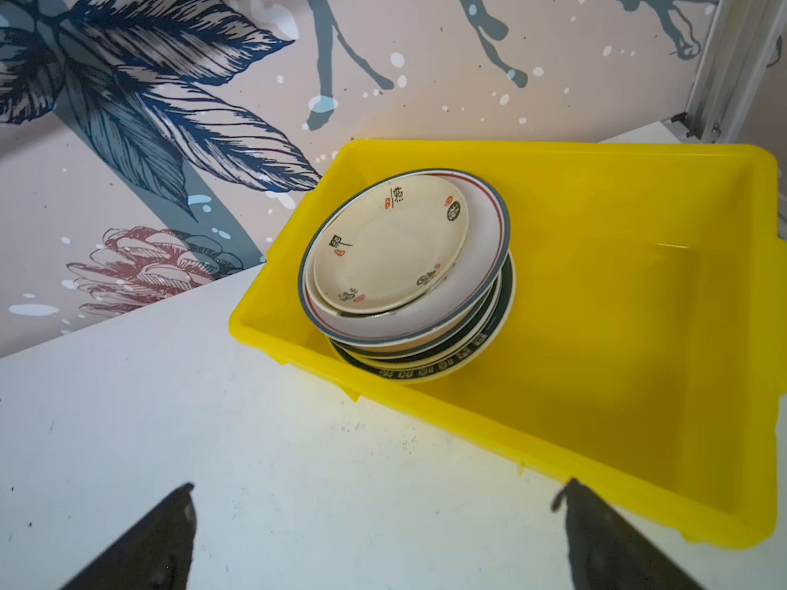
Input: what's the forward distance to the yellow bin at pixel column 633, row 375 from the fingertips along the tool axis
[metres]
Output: Estimated 0.173 metres.
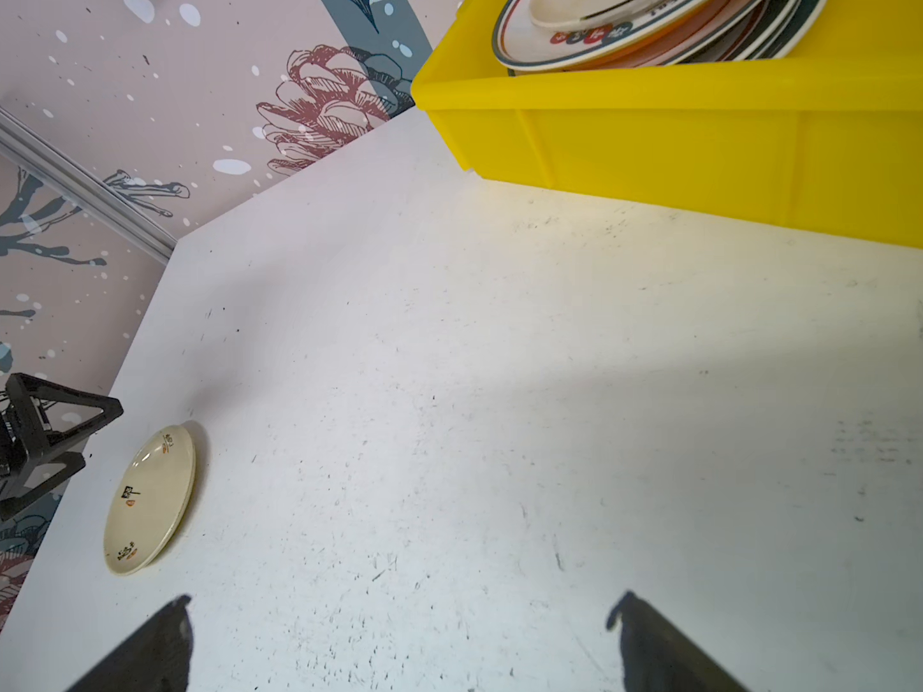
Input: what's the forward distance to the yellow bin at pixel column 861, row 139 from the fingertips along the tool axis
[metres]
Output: Estimated 0.135 metres.
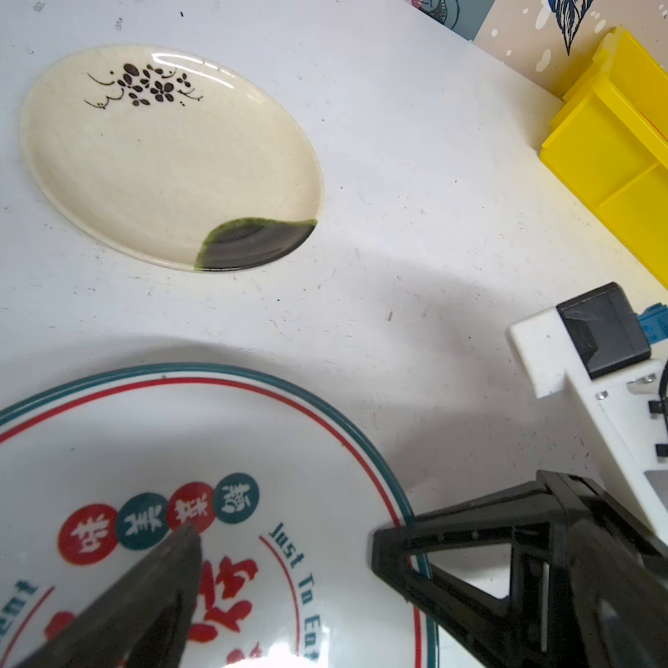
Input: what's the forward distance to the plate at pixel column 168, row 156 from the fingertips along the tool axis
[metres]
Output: Estimated 0.180 metres.
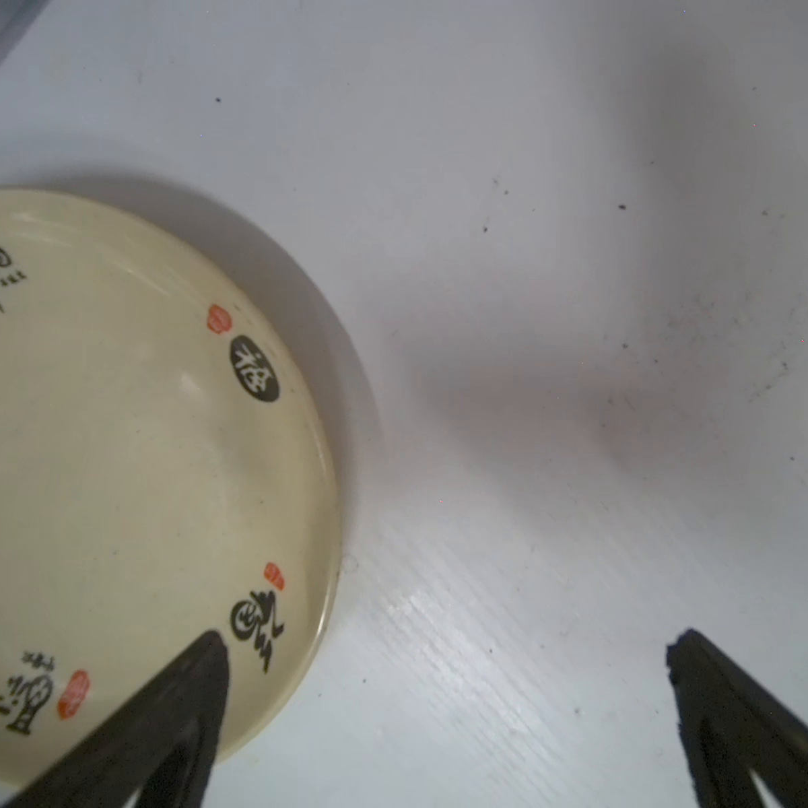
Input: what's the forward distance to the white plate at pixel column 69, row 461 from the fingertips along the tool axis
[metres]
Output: Estimated 0.047 metres.
